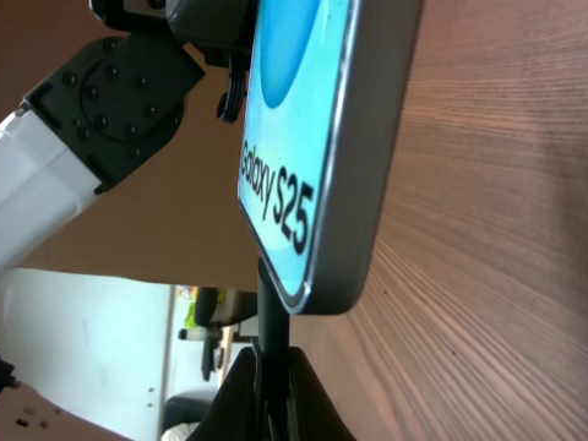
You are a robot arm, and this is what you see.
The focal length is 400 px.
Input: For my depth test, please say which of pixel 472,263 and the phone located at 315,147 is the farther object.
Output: pixel 472,263
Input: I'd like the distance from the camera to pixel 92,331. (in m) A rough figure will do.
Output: Looks like 2.51 m.
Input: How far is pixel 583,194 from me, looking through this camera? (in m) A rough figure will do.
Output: 0.21 m, roughly.
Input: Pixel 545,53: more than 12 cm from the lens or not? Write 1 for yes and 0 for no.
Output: 1
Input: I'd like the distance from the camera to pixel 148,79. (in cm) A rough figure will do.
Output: Looks like 19 cm.
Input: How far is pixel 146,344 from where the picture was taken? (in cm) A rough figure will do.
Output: It's roughly 259 cm from the lens.
